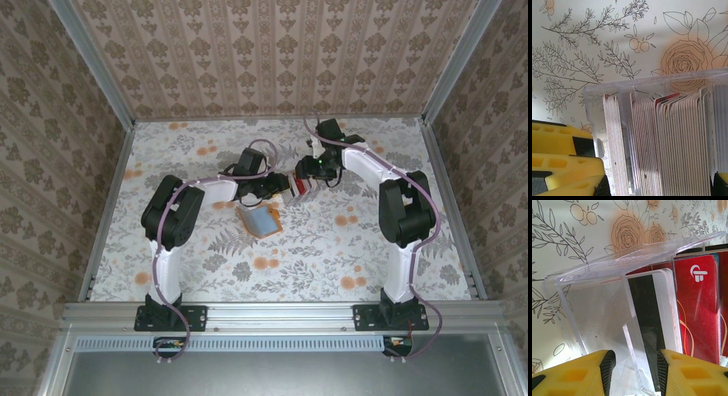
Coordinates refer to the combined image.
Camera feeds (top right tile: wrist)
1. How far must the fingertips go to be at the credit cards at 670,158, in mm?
12 mm.
